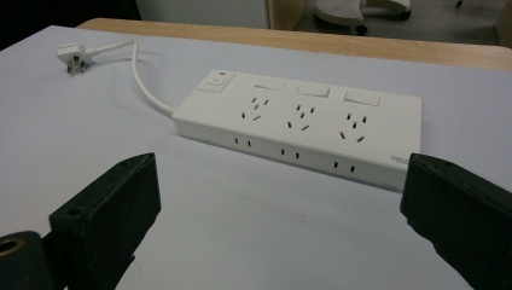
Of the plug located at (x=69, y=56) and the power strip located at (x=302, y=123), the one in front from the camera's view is the power strip.
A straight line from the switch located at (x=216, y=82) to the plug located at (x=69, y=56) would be 0.256 meters long.
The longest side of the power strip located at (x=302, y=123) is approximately 0.209 meters.
